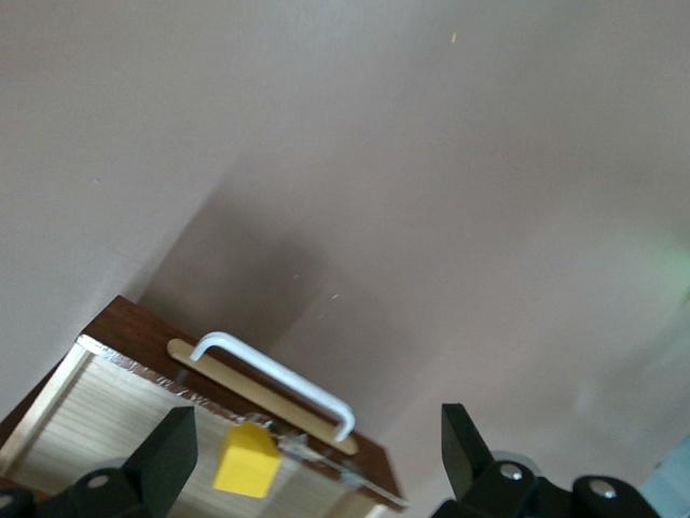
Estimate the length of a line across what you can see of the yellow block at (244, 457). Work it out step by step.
Real size: about 5.3 cm
Edge pixels: (220, 452), (278, 465)
Size in pixels = sqrt((278 - 220)^2 + (465 - 452)^2) = 59 px
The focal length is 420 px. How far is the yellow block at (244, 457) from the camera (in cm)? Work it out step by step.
Depth = focal length * real size / size in pixels = 420 * 5.3 / 59 = 37.7 cm
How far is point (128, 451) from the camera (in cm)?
40.3
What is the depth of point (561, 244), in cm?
53.5
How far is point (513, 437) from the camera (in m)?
0.639
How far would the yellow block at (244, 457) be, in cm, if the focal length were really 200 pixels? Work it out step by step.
Depth = focal length * real size / size in pixels = 200 * 5.3 / 59 = 18.0 cm
